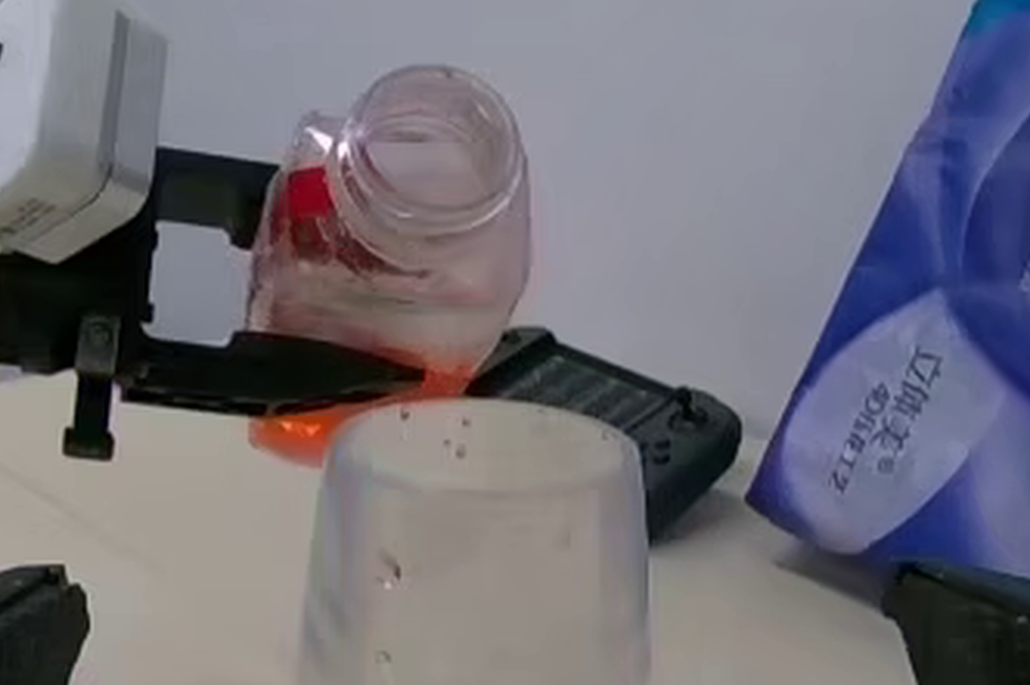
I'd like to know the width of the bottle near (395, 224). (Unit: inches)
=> 2.3 inches
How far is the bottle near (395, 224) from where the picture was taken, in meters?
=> 0.252 meters
